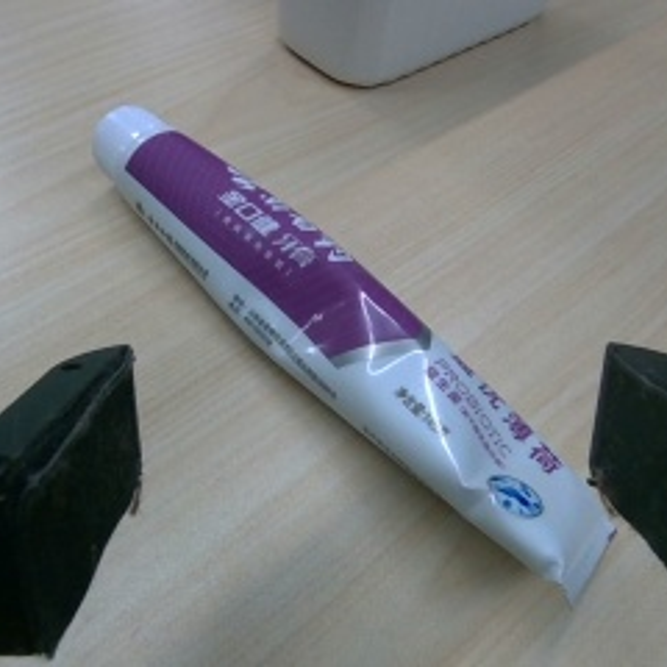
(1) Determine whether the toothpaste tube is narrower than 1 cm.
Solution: no
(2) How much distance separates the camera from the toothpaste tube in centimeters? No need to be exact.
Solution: 16 cm
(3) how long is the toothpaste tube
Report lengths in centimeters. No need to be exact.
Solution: 19 cm
